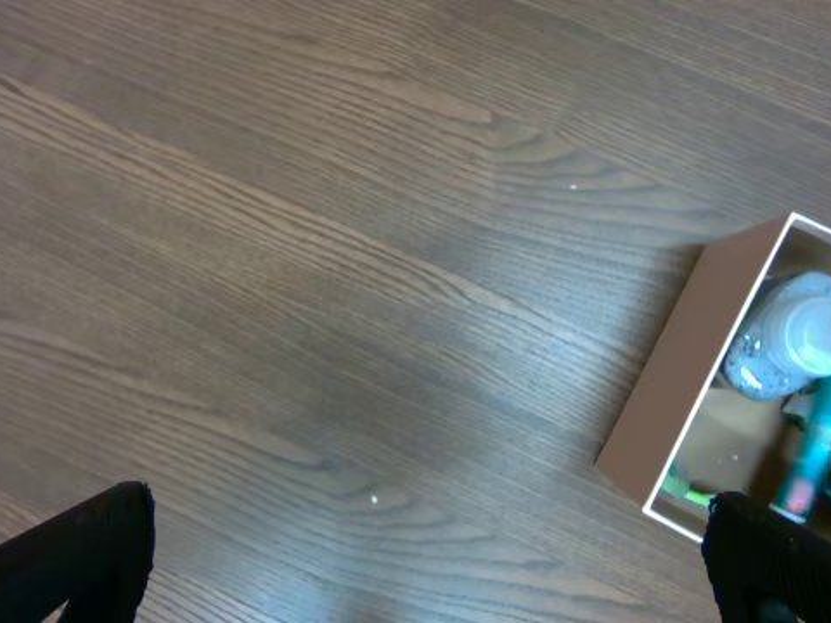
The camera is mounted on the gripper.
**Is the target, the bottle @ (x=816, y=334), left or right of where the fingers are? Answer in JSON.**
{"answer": "right"}

